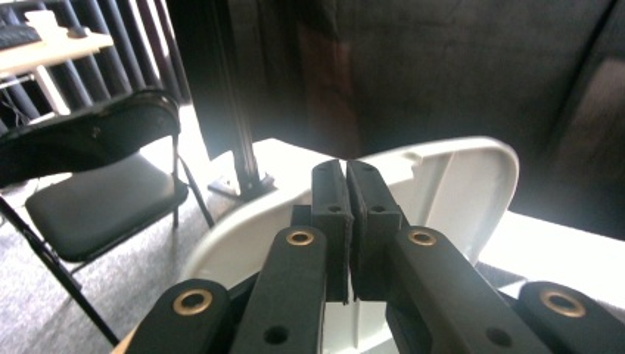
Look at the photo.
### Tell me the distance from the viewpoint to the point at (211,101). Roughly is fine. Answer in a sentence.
In camera coordinates, the point at (211,101) has a depth of 51 in.

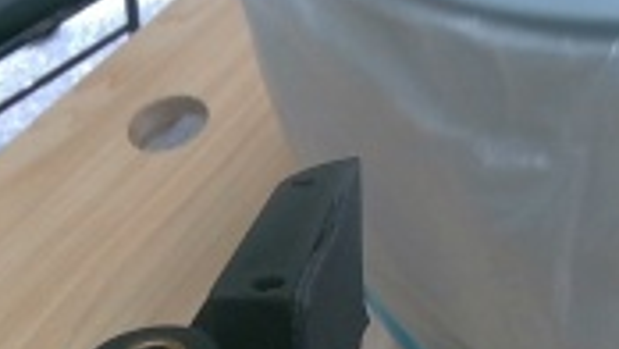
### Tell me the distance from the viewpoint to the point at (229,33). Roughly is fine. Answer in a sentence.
In camera coordinates, the point at (229,33) has a depth of 22 in.

